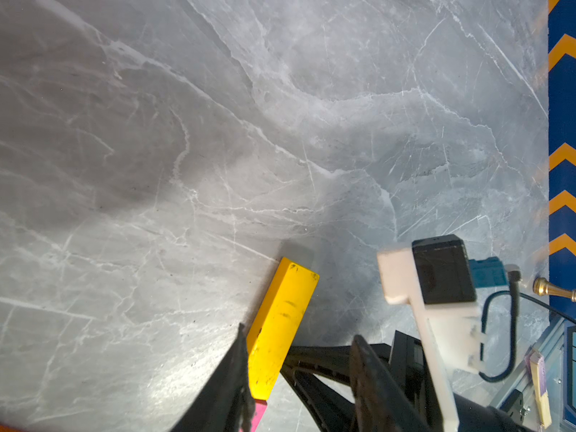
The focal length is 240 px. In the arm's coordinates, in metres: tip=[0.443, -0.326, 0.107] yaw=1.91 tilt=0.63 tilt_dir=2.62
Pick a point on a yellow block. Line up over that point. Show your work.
Yellow block: at (293, 285)
Where the gripper would land: (242, 279)
Offset right in the picture ≈ 0.032 m
Offset up in the picture ≈ -0.005 m
Picture right, in the arm's axes = (cos(yaw), sin(yaw)) = (cos(1.91), sin(1.91)) = (-0.333, 0.943)
Picture up, in the arm's axes = (-sin(yaw), cos(yaw)) = (-0.943, -0.333)
Move = offset right × picture right + offset up × picture up = 0.032 × (-0.333, 0.943) + (-0.005) × (-0.943, -0.333) = (-0.006, 0.032) m
New position = tip + move = (0.443, -0.326) + (-0.006, 0.032) = (0.437, -0.294) m
Length of the move = √((-0.006)² + 0.032²) = 0.033 m
Lined up to begin with (within 0.02 m)? 0.033 ≥ 0.02, so no
